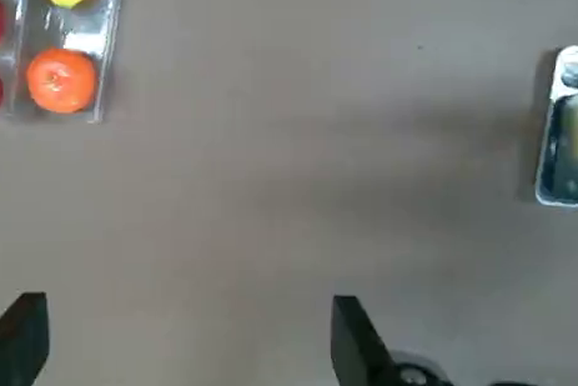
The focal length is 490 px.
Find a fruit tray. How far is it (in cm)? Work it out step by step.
Position in the image: (572, 179)
Endpoints: (575, 46), (575, 206)
Size in pixels = 206 - 46 = 160 px
Actual size ≈ 20.6 cm
Depth = focal length × actual size / size in pixels = 490 × 20.6 / 160 = 63.1 cm
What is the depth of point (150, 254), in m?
0.647
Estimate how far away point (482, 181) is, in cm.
64.0
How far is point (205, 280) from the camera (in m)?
0.653
